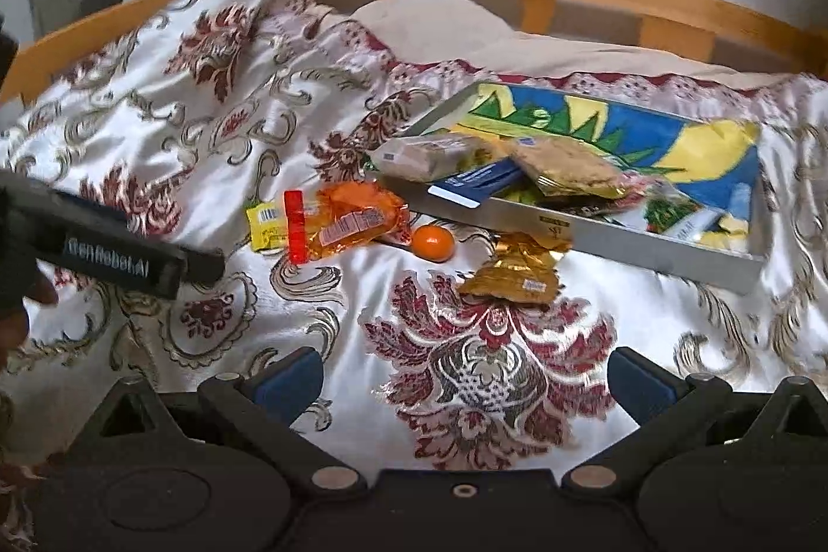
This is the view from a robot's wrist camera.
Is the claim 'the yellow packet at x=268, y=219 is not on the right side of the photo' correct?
yes

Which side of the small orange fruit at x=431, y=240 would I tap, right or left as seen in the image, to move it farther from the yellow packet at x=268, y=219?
left

